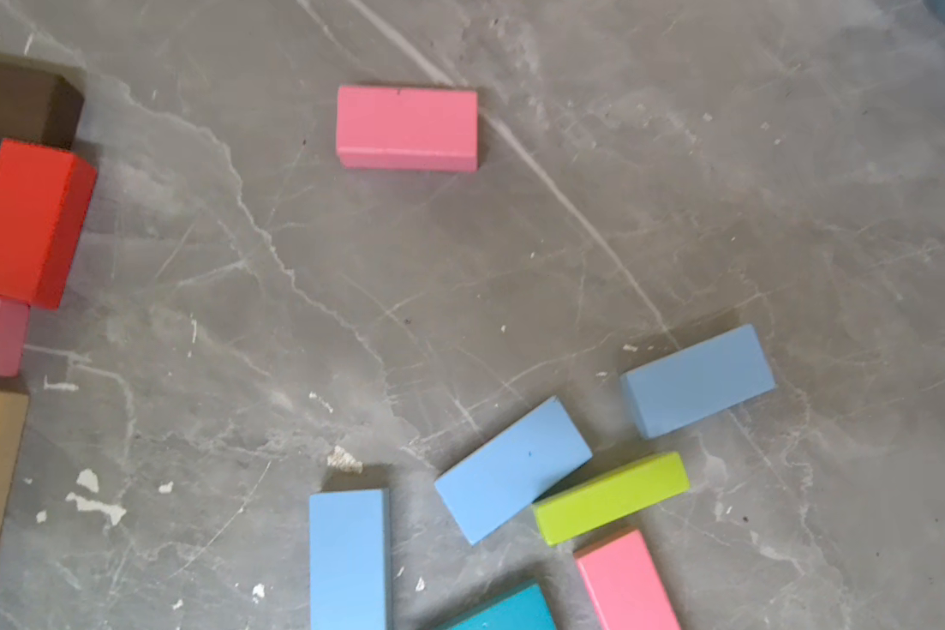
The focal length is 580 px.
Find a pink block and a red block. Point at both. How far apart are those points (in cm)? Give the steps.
Pink block: at (400, 129), depth: about 25.2 cm
Red block: at (17, 261), depth: about 23.0 cm
Difference across the image: about 15.9 cm
Depth difference = 25.2 - 23.0 = 2.2 cm
Distance = sqrt(difference across the image^2 + depth difference^2) = sqrt(15.9^2 + 2.2^2) = 16.1 cm
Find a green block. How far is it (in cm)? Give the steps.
Position in the image: (634, 487)
Opposite edges: (539, 526), (684, 466)
Size in the image = sqrt((684 - 539)^2 + (526 - 466)^2) = 157 px
Actual size: about 6.1 cm
Distance = focal length * actual size / size in the image = 580 * 6.1 / 157 = 22.5 cm
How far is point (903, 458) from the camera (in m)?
0.269
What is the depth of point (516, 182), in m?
0.269
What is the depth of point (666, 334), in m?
0.267
